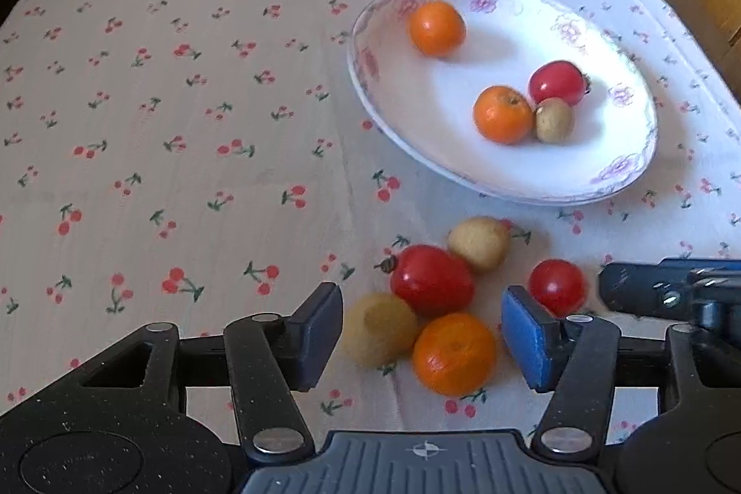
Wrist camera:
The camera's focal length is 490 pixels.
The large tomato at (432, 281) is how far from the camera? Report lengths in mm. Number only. 199
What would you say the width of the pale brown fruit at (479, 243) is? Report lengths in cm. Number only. 2.6
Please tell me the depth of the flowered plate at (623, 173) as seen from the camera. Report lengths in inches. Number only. 9.7
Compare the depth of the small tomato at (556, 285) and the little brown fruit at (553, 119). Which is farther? little brown fruit
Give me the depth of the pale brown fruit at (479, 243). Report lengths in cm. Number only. 21.5
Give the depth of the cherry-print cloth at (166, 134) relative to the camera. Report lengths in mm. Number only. 231
